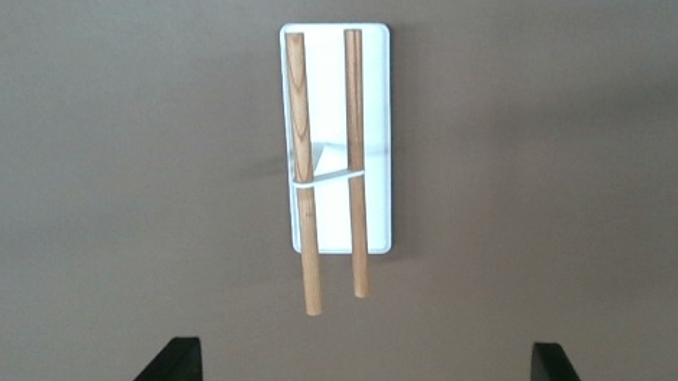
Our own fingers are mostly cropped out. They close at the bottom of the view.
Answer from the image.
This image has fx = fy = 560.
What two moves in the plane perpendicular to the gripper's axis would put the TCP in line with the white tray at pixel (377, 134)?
1.6 centimeters left, 5.4 centimeters up
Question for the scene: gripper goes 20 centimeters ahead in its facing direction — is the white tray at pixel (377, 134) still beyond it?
yep
